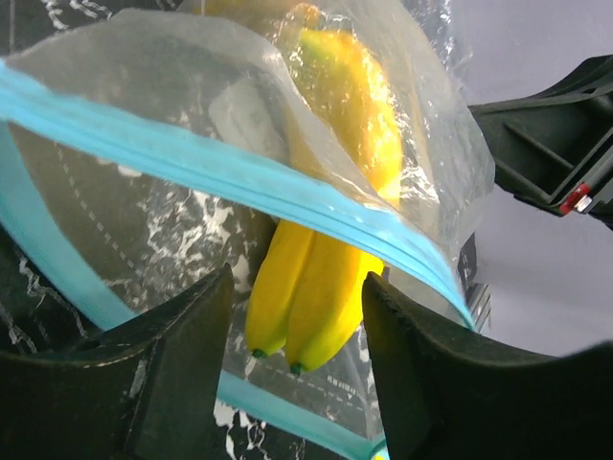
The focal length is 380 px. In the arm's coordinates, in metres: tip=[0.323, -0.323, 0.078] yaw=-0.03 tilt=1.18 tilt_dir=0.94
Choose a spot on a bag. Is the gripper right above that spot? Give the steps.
Bag: at (92, 200)
Where the gripper would land: (196, 269)
Error right in the image ≈ -0.050 m
Error up in the image ≈ 0.032 m
Image right, in the arm's axes = (cos(yaw), sin(yaw)) = (cos(-0.03), sin(-0.03)) = (1.000, -0.030)
Image up, in the arm's axes = (-sin(yaw), cos(yaw)) = (0.030, 1.000)
Move = error right * image right + error up * image up = -0.050 * (1.000, -0.030) + 0.032 * (0.030, 1.000) = (-0.049, 0.034) m
New position = tip + move = (0.323, -0.323) + (-0.049, 0.034) = (0.274, -0.289) m
Distance to move = sqrt((-0.049)^2 + 0.034^2) = 0.060 m
Lined up (within 0.02 m)? 0.060 >= 0.02, so no
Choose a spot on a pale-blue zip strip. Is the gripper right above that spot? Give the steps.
Pale-blue zip strip: at (26, 219)
Where the gripper would land: (196, 269)
Error right in the image ≈ -0.072 m
Error up in the image ≈ 0.023 m
Image right, in the arm's axes = (cos(yaw), sin(yaw)) = (cos(-0.03), sin(-0.03)) = (1.000, -0.030)
Image up, in the arm's axes = (-sin(yaw), cos(yaw)) = (0.030, 1.000)
Move = error right * image right + error up * image up = -0.072 * (1.000, -0.030) + 0.023 * (0.030, 1.000) = (-0.071, 0.025) m
New position = tip + move = (0.323, -0.323) + (-0.071, 0.025) = (0.252, -0.298) m
Distance to move = sqrt((-0.071)^2 + 0.025^2) = 0.075 m
Lined up (within 0.02 m)? 0.075 >= 0.02, so no
